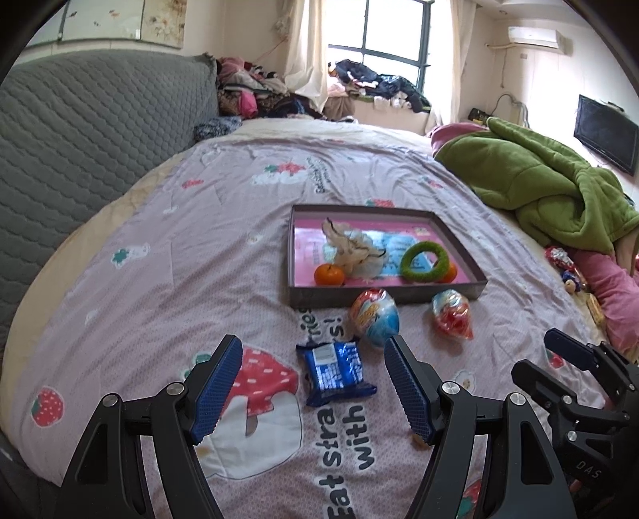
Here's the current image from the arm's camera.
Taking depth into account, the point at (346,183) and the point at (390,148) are 517mm apart.
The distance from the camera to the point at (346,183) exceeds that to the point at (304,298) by 308mm.
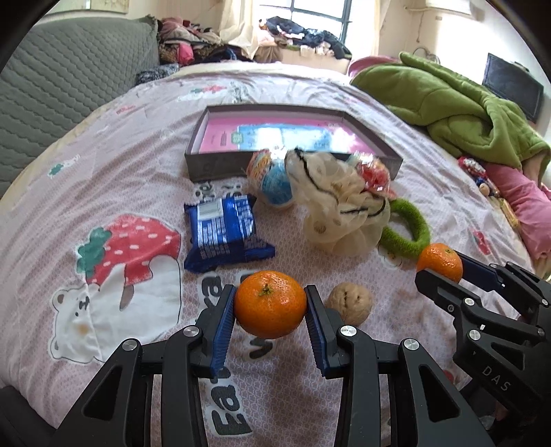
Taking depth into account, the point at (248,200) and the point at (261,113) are 302mm apart.
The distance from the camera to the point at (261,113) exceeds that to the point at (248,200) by 207mm.
